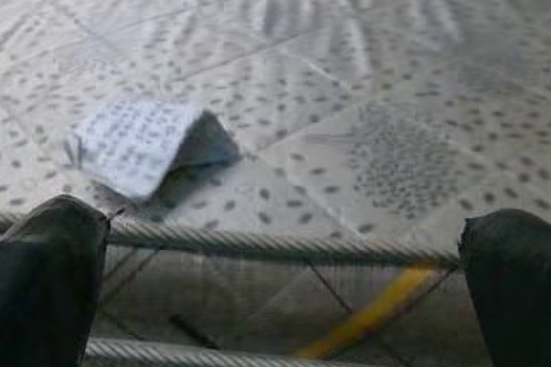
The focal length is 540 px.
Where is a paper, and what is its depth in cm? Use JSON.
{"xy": [136, 140], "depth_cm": 29.2}
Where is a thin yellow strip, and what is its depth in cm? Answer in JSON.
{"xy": [406, 283], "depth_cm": 26.5}
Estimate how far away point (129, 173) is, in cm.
28.3
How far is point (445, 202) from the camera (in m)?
0.29
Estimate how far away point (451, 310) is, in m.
0.27
